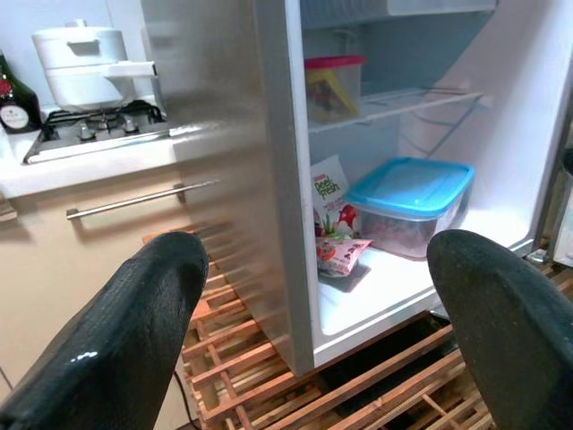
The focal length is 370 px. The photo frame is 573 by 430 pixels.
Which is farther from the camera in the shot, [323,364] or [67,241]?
[67,241]

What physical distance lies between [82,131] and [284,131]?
56.1 cm

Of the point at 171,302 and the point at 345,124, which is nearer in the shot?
the point at 171,302

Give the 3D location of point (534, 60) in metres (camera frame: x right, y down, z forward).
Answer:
(0.298, -0.191, 0.447)

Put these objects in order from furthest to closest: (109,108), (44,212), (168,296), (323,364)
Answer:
1. (109,108)
2. (44,212)
3. (323,364)
4. (168,296)

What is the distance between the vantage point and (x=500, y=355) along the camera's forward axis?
0.07m

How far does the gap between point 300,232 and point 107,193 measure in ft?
1.48

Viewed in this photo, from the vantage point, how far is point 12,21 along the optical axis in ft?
2.72

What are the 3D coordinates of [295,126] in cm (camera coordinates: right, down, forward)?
(0.2, -6.5, 26.8)

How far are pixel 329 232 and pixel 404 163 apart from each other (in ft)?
0.60

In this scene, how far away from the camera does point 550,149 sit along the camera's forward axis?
46.4cm

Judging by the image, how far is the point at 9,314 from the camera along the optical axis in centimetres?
60.7

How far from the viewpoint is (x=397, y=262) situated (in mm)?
477

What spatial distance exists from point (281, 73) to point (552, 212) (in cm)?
44.1

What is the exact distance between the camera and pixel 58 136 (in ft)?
2.37

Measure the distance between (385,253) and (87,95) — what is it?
29.76 inches

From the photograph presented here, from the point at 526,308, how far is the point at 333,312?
1.168ft

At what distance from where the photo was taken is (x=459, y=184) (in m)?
0.48

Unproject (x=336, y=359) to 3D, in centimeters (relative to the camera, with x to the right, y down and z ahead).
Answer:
(4.8, 15.5, 39.2)

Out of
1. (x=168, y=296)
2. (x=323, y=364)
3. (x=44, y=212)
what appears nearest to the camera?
(x=168, y=296)

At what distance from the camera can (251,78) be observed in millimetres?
266

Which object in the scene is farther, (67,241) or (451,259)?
(67,241)

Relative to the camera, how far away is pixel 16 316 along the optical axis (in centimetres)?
61.4
